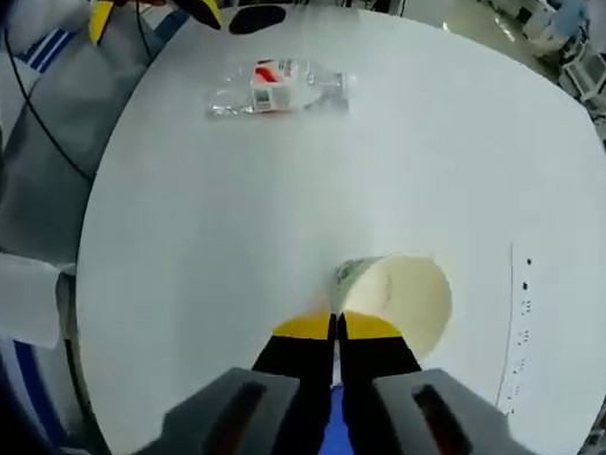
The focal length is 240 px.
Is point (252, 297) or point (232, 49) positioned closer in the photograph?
point (252, 297)

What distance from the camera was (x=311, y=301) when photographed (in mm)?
217

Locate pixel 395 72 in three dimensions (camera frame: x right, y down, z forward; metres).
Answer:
(0.129, -0.224, 0.280)

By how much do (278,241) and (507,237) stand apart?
272mm

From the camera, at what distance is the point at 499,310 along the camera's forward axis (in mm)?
203

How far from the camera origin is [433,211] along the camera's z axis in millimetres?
232

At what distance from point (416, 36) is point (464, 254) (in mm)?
393

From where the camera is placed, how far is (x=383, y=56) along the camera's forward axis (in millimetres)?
289

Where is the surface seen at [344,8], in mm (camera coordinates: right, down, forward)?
(67, -426, 326)

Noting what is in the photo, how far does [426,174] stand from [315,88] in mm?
156

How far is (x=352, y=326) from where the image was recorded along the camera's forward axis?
0.096 meters

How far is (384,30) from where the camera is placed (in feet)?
1.010

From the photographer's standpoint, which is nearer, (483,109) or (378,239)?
(378,239)

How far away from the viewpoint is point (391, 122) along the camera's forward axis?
0.847ft

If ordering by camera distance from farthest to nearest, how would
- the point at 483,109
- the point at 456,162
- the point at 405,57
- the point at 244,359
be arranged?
the point at 405,57, the point at 483,109, the point at 456,162, the point at 244,359

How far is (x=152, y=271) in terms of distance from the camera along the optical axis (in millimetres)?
225

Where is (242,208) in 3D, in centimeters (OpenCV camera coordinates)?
(-6.0, -1.8, 23.8)

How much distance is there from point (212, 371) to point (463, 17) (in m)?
3.354

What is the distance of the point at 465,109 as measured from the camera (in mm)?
265

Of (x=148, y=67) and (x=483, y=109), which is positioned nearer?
(x=483, y=109)

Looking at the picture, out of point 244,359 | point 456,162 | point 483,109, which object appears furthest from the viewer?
point 483,109

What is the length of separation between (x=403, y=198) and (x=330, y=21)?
1.140ft

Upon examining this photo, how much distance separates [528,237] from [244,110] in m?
0.404
